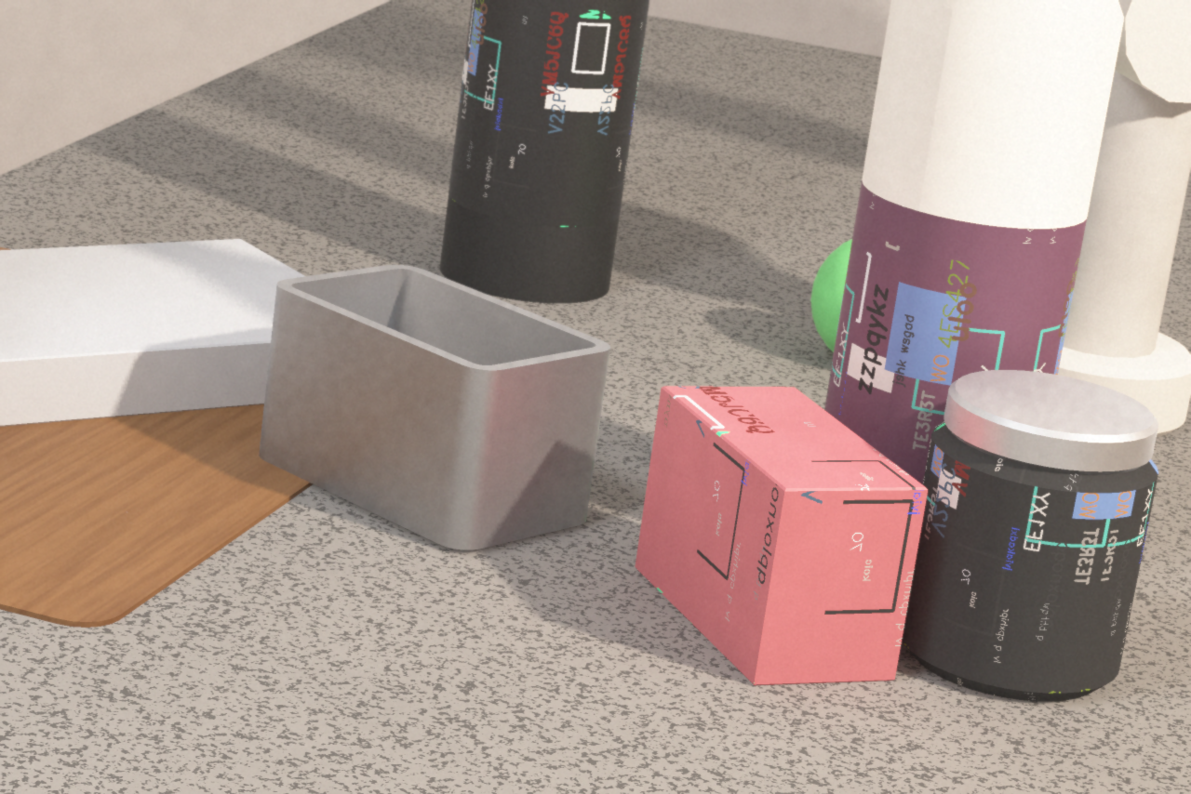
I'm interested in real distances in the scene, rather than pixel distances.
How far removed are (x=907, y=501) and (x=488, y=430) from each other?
17.2 centimetres

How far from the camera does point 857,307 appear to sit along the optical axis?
1184 mm

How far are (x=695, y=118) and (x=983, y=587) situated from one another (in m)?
0.936

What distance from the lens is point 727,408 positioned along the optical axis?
1154 mm

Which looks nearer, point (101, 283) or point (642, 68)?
point (101, 283)

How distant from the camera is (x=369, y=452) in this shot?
1.205m

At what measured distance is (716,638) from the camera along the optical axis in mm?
1124

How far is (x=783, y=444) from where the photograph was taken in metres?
1.121

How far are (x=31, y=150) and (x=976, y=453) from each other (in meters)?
3.730

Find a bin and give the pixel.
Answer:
[433,405]

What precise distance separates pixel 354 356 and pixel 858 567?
230 millimetres

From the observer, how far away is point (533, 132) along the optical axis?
4.947ft

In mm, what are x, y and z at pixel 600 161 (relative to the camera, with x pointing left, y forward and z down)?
(-3, 1524, -117)

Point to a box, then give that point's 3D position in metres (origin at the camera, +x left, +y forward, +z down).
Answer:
(780, 534), at (-0.065, 1.078, 0.048)

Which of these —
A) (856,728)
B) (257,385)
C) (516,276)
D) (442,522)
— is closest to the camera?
(856,728)

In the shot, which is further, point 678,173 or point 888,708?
point 678,173

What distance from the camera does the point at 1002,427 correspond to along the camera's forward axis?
1090mm

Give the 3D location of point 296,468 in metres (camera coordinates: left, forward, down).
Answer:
(0.121, 1.236, 0.029)

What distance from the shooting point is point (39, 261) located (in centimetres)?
137.7
